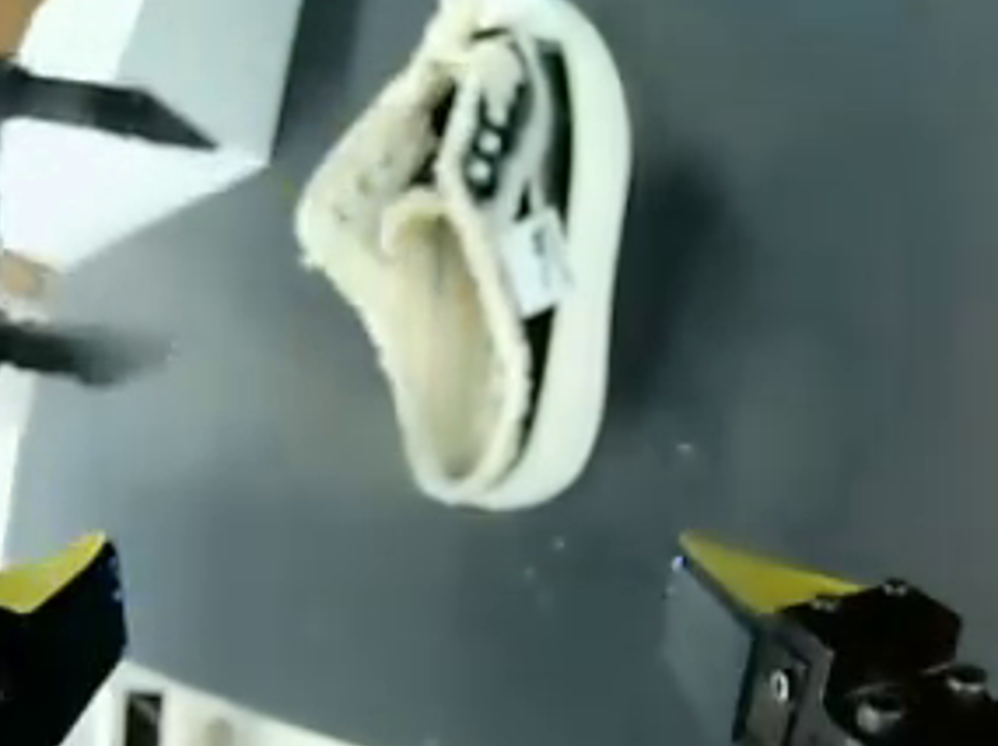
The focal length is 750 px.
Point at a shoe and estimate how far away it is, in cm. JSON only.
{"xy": [460, 215], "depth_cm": 26.9}
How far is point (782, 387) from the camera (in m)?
0.251
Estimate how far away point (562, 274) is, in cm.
28.7
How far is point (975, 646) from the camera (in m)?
0.169
